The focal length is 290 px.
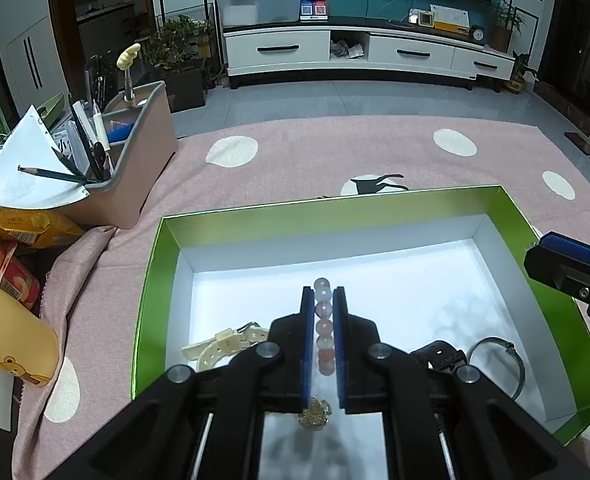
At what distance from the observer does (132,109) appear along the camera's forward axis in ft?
0.927

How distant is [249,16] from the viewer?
120.6 centimetres

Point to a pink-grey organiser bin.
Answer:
[134, 158]

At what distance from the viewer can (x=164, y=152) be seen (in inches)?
13.38

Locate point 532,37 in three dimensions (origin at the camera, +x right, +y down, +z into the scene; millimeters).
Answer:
(1991, -1712, 1314)

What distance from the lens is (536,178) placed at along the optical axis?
0.309 metres

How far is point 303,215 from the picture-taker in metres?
0.200

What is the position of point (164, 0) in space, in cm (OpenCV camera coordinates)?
(-89.2, -149.0, 120.5)

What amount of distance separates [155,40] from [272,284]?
176.2 cm

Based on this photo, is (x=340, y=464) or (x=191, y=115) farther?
(x=191, y=115)

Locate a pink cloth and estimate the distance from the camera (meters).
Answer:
(302, 168), 0.330 meters

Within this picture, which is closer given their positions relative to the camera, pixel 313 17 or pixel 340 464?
pixel 340 464

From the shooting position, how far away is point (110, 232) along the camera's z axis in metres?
0.271

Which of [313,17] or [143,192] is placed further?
[313,17]

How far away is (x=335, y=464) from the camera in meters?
0.144

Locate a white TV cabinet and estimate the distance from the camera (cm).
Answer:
[359,51], 144.0 cm

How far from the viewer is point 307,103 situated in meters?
1.371

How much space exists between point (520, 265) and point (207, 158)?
366mm

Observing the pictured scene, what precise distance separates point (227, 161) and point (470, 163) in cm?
32.6

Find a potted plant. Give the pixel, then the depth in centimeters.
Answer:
(177, 33), 125.7 centimeters

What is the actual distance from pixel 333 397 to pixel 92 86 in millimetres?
408
